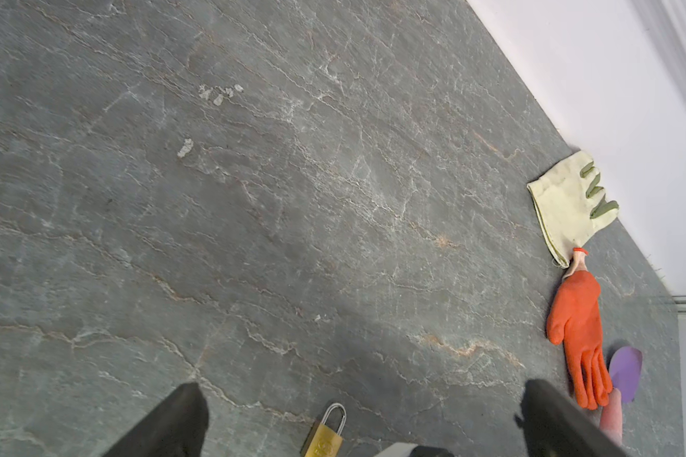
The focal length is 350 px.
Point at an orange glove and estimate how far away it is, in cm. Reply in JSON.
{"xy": [574, 320], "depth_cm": 49.0}
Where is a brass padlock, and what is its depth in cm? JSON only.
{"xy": [323, 442], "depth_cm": 26.2}
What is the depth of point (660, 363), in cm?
67.4
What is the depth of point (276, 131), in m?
0.308
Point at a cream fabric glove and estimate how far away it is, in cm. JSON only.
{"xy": [574, 207], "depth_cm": 58.0}
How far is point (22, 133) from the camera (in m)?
0.210
